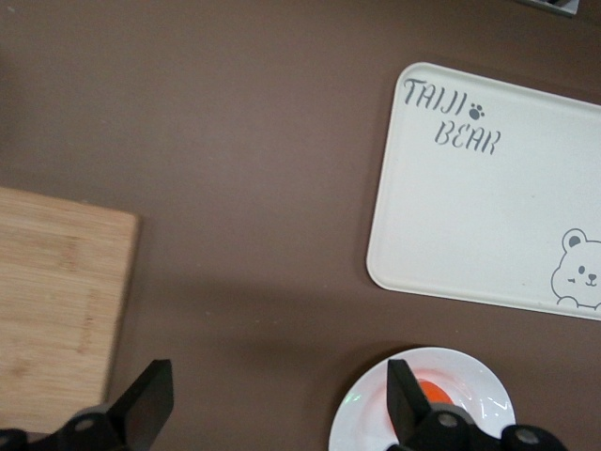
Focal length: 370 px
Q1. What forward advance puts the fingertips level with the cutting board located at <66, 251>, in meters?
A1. 0.206

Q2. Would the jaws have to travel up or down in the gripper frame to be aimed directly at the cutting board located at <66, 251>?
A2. up

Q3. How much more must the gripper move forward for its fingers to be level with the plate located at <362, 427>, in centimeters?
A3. 24.1

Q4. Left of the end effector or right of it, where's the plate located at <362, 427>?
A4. right

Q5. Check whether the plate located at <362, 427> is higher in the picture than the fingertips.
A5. nope

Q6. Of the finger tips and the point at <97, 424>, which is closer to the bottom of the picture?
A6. the point at <97, 424>

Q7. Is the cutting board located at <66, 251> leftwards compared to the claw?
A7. yep

